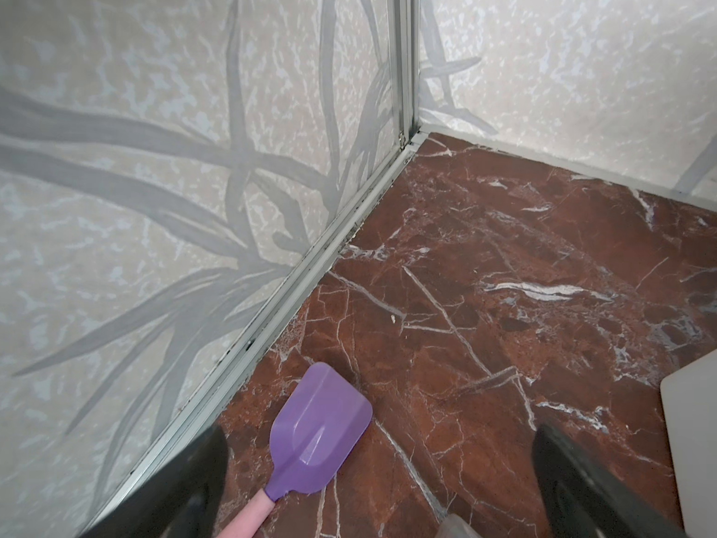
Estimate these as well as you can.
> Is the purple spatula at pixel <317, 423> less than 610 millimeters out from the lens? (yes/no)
yes
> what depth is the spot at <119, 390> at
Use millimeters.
298 millimeters
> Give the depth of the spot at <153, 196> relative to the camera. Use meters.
0.260 meters
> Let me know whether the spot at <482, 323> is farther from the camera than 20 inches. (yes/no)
no
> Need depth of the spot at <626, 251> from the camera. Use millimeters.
320 millimeters
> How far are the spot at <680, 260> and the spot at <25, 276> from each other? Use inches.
22.2 inches
